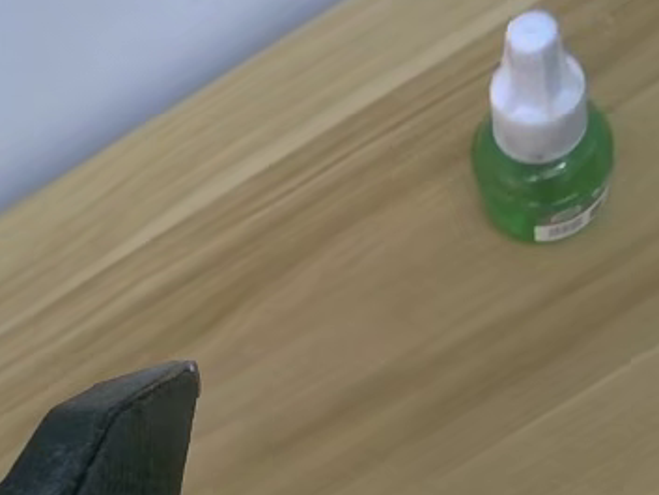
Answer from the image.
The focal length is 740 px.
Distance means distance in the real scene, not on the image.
distance from the spot at column 658, row 19 to the spot at column 122, row 432: 24.5 cm.
the spot at column 583, row 391 distance to camera: 20.6 cm.
depth at the spot at column 658, row 19: 25.4 cm.
